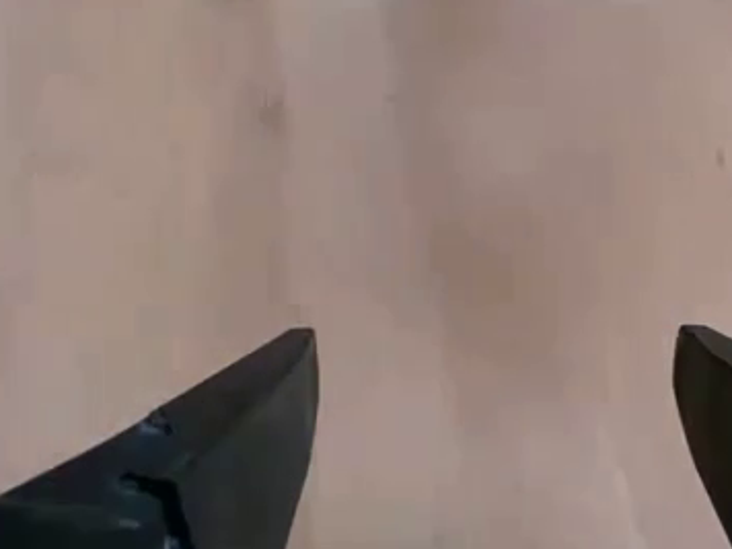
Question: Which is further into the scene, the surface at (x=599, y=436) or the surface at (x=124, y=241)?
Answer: The surface at (x=124, y=241).

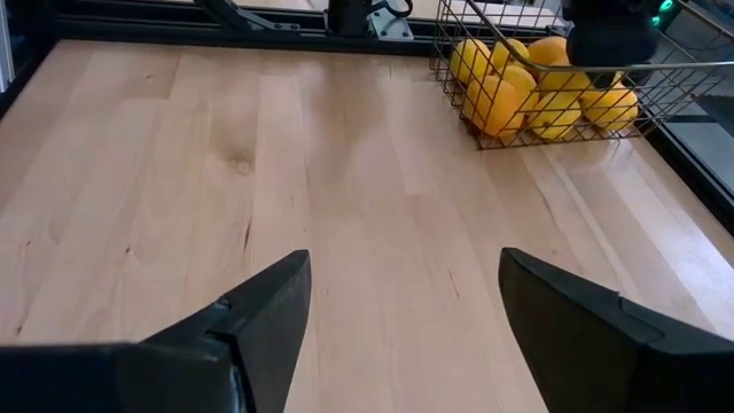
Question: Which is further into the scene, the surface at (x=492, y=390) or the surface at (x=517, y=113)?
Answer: The surface at (x=517, y=113).

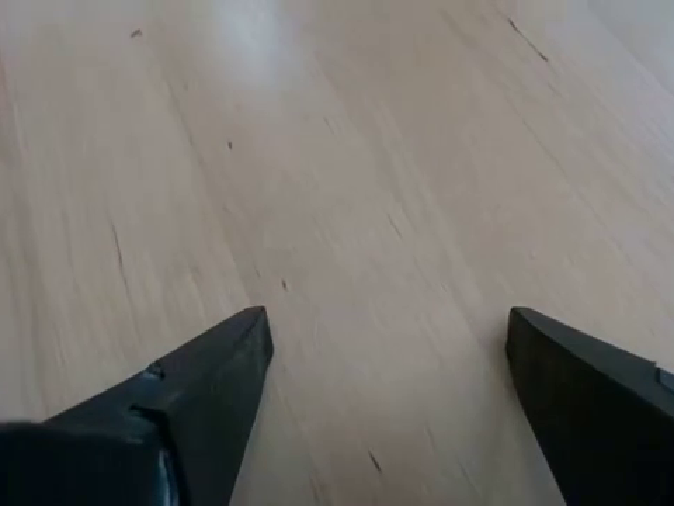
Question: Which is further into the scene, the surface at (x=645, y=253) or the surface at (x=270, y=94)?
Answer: The surface at (x=270, y=94).

